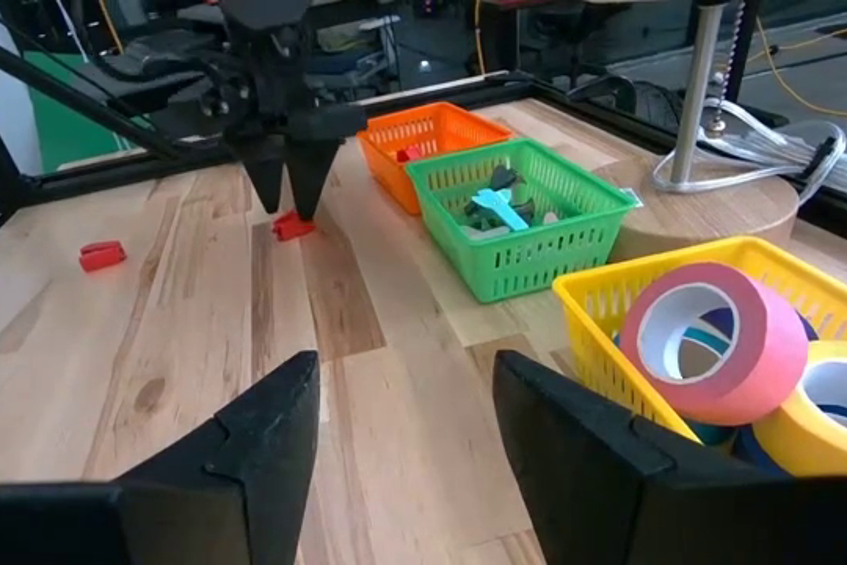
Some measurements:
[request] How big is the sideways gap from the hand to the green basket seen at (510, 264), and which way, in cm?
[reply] Just about 8.0 centimeters right.
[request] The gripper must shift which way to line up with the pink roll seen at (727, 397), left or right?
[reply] The answer is right.
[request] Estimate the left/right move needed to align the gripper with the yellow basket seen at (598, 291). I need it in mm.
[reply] About 109 millimeters right, I think.
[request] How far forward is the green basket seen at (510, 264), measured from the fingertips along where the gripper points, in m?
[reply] Roughly 0.210 meters ahead of the tips.
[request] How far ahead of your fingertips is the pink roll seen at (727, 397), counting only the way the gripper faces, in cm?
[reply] Something like 5.8 centimeters.
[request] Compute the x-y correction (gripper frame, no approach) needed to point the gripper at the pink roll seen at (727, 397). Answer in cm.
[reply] Shift 11.8 centimeters right and 4.6 centimeters down.
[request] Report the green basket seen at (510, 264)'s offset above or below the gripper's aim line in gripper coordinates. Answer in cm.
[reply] It's 4.7 centimeters down in the gripper's frame.
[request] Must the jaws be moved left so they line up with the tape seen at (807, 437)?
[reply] no
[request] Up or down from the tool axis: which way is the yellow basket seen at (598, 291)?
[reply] You'd move down.
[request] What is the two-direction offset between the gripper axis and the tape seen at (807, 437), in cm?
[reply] You'd move 14.3 centimeters right and 5.7 centimeters down.
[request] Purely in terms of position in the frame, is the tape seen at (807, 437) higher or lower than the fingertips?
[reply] In the frame, the tape seen at (807, 437) appears lower than the fingertips.
